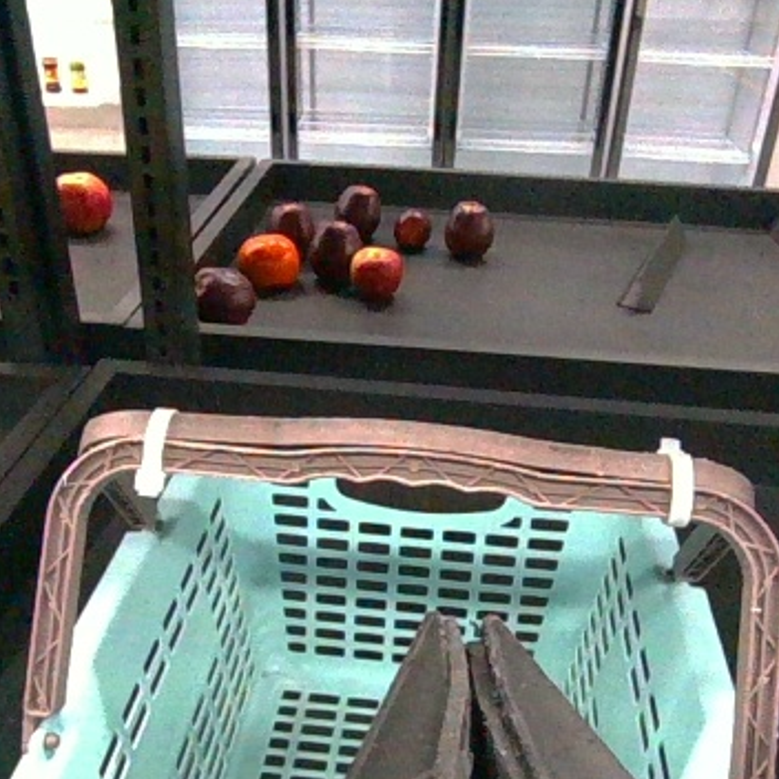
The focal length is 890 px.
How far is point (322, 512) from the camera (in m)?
0.567
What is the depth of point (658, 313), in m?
1.252
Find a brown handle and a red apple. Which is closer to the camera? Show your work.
Brown handle: at (240, 448), depth ≈ 34.3 cm
Red apple: at (377, 266), depth ≈ 123.3 cm
Depths: 34.3 < 123.3
Closer to the camera: brown handle
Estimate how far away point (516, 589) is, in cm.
57.8
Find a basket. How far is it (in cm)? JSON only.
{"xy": [235, 647], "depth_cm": 57.3}
